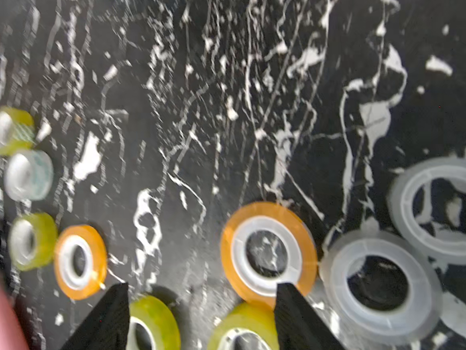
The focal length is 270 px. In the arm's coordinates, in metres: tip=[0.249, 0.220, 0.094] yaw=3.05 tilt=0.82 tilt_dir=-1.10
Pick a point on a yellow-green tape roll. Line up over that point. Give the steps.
Yellow-green tape roll: at (32, 241)
Spot straight below the gripper: (266, 261)
Error right in the image ≈ -0.217 m
Error up in the image ≈ -0.003 m
Image right, in the arm's axes = (cos(yaw), sin(yaw)) = (cos(3.05), sin(3.05)) = (-0.996, 0.091)
Image up, in the arm's axes = (-sin(yaw), cos(yaw)) = (-0.091, -0.996)
Move = error right × image right + error up × image up = -0.217 × (-0.996, 0.091) + (-0.003) × (-0.091, -0.996) = (0.216, -0.017) m
Target = tip + move = (0.249, 0.220) + (0.216, -0.017) = (0.465, 0.203) m
Distance to move = √(0.216² + (-0.017)²) = 0.217 m
Lined up before the move (within 0.02 m)? 0.217 ≥ 0.02, so no
